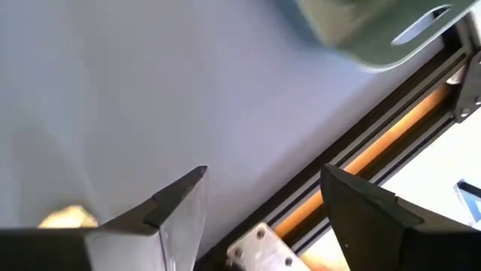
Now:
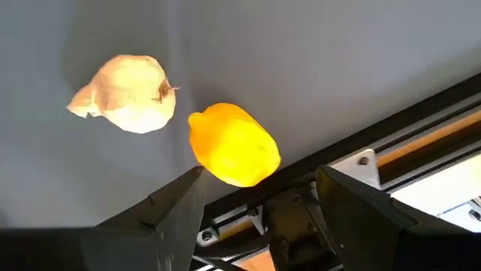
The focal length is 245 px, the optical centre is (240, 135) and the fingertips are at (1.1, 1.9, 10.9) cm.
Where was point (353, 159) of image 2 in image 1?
[252, 234]
